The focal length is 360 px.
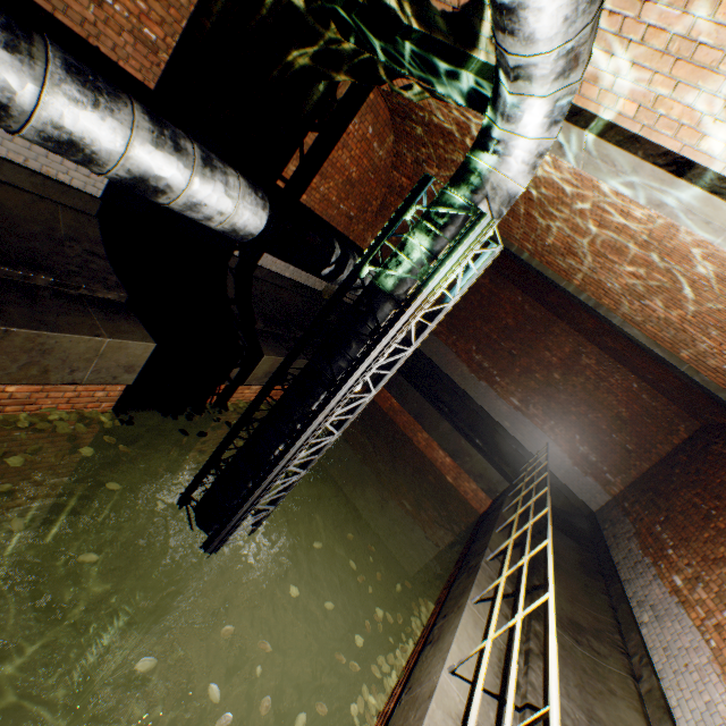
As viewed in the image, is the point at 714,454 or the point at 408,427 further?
the point at 408,427

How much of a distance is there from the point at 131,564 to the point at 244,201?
469 cm

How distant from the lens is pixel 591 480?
11055 millimetres

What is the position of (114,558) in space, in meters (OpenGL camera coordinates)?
(-4.56, -3.58, -6.65)

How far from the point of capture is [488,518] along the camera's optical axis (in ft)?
26.8

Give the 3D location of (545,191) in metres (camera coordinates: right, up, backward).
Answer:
(2.75, 2.59, -5.48)

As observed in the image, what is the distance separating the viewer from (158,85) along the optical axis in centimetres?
464

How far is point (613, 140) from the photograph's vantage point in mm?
2811

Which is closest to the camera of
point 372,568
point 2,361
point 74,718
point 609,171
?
point 609,171

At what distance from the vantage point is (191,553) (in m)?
4.19

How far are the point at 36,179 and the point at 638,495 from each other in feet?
44.5

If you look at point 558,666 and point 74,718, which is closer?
point 558,666

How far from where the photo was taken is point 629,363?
34.2 feet

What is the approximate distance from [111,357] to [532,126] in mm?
4751

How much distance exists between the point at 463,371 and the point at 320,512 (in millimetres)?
6784

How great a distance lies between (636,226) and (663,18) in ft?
9.43

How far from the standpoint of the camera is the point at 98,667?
4.88 meters

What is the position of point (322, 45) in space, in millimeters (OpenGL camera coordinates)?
(-532, 4186, -4793)

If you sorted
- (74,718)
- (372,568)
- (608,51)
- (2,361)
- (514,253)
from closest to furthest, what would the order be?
(608,51), (2,361), (74,718), (514,253), (372,568)

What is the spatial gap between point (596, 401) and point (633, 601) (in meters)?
6.17

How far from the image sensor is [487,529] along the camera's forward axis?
7324 millimetres

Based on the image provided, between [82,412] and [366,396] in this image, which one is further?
[82,412]

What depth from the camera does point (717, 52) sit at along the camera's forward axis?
2.04 meters
